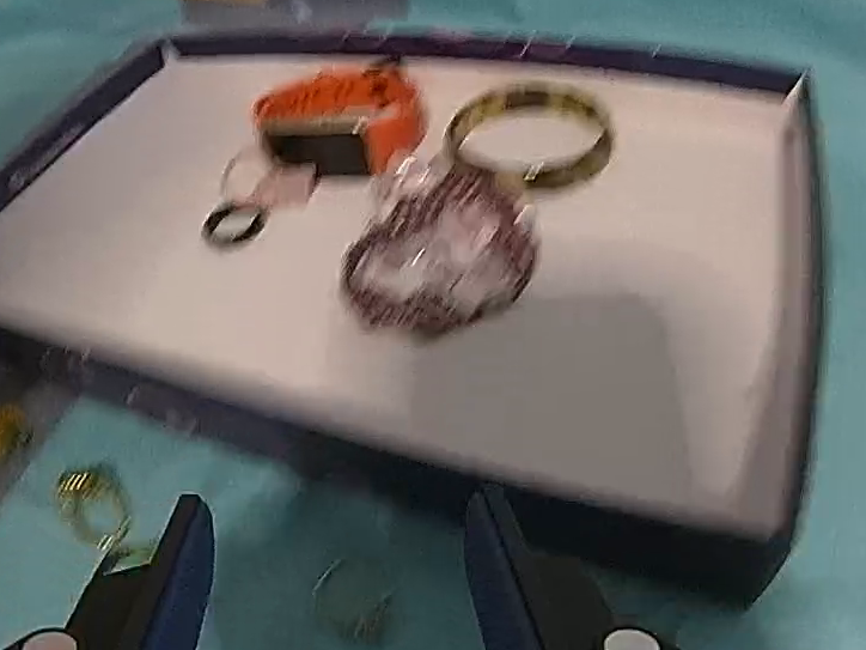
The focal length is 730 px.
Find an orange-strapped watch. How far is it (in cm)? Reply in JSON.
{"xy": [347, 121], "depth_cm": 25.0}
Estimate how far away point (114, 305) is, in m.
0.25
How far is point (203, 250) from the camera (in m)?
0.26
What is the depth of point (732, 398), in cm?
16.7
